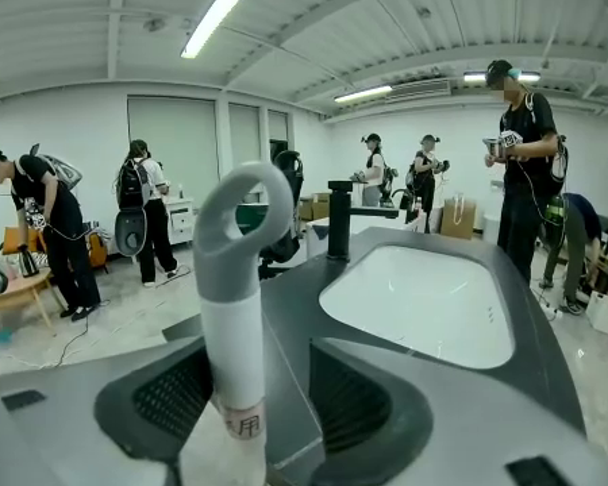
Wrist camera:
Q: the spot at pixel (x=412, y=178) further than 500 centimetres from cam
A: No.
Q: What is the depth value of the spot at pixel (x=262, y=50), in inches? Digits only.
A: 82.0
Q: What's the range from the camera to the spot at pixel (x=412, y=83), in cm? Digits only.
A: 297.5
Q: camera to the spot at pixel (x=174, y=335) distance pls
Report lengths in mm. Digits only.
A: 213
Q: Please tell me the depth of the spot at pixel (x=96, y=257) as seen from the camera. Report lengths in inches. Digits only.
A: 67.2
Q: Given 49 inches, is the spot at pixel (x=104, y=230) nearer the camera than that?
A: No.
